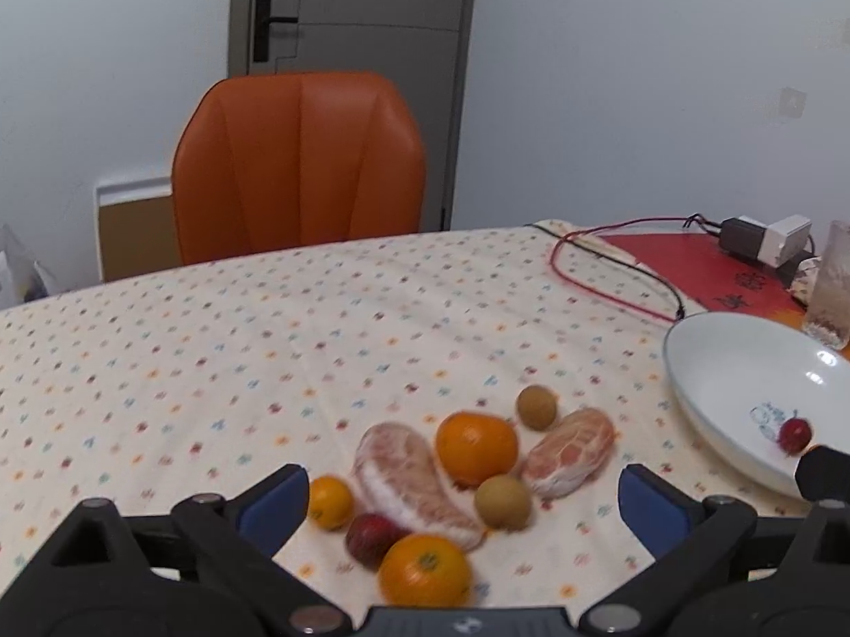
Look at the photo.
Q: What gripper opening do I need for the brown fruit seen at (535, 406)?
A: ~25 mm
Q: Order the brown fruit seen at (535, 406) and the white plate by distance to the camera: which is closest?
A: the brown fruit
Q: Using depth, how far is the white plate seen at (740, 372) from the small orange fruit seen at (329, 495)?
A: ~324 mm
